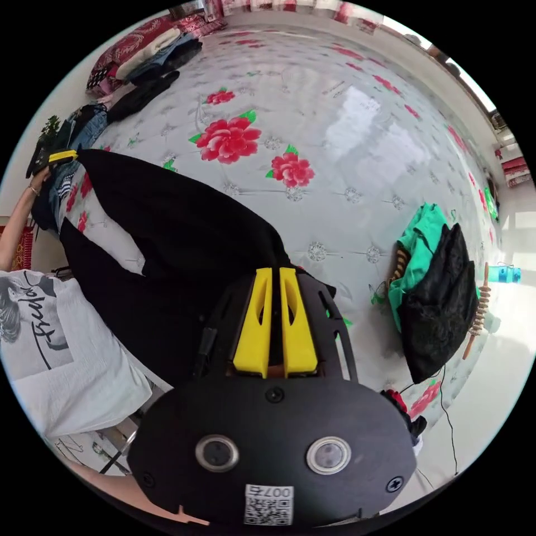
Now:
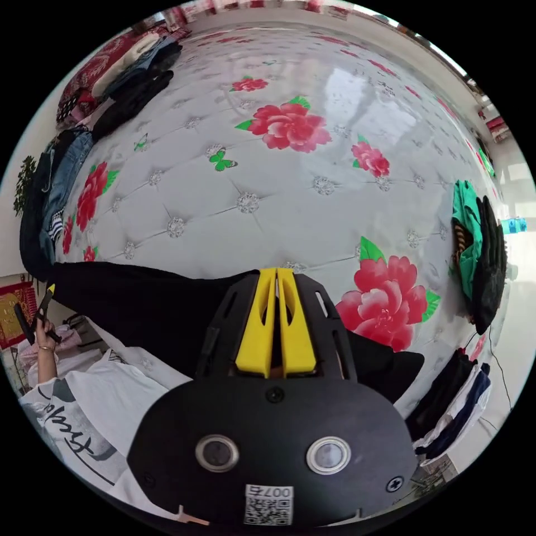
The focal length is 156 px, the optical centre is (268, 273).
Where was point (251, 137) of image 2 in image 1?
[195, 150]
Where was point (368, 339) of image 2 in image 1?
hidden
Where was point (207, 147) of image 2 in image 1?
[166, 156]
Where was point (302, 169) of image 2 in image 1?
[218, 179]
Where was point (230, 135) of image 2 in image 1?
[183, 148]
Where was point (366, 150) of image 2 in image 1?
[290, 162]
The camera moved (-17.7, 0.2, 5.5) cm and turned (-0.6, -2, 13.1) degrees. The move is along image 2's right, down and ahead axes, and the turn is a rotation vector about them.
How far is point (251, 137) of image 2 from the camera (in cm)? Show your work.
Same point in image 1: (195, 150)
Lens distortion: too large to triangulate
Depth by eye ≈ 20.3 cm
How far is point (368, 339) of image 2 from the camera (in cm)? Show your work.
Same point in image 1: hidden, so can't triangulate
Depth by eye ≈ 21.2 cm
